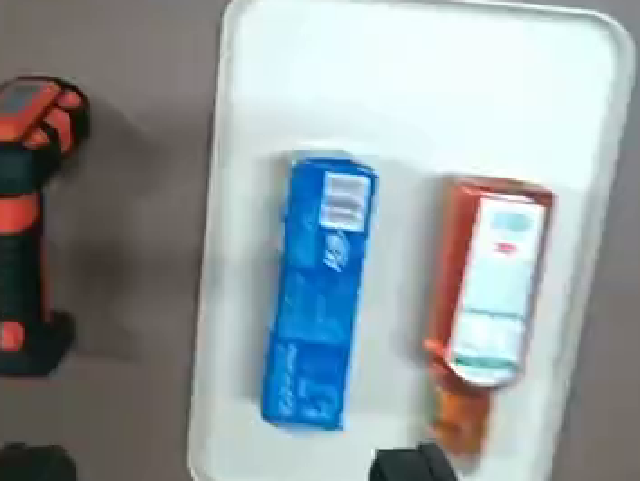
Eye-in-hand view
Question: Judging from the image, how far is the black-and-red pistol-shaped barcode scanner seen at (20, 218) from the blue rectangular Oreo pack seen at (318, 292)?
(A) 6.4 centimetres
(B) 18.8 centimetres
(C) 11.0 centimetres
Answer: (B)

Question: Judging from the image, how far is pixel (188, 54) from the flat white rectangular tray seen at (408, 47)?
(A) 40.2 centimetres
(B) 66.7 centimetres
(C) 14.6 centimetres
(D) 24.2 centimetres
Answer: (C)

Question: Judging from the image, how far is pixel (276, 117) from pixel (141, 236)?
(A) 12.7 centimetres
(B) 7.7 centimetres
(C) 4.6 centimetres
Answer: (A)

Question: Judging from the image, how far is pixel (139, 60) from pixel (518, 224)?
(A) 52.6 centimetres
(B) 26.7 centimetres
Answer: (B)

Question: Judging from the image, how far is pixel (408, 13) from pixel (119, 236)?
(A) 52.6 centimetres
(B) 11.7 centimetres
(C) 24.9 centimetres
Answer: (C)

